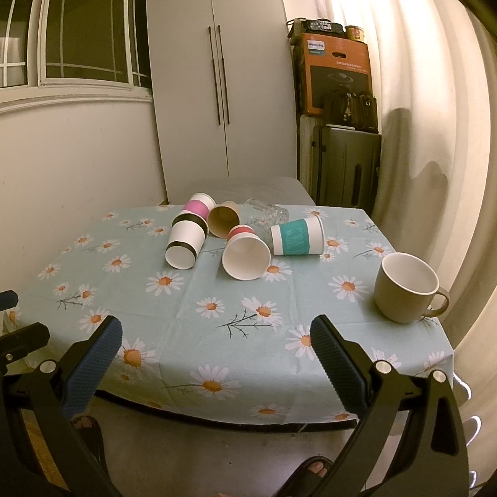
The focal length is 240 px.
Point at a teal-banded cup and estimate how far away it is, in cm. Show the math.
Location: (301, 237)
Edges: (296, 220), (300, 254)
Size in pixels = sqrt((300 - 296)^2 + (254 - 220)^2) = 34 px
True size ≈ 5.9 cm
Depth = focal length * true size / size in pixels = 240 * 5.9 / 34 = 41.6 cm
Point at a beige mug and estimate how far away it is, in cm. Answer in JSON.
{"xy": [407, 278], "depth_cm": 26.3}
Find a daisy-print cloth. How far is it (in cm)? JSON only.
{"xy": [218, 347], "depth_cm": 26.9}
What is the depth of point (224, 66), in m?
1.21
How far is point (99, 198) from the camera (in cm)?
105.8
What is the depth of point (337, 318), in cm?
28.1
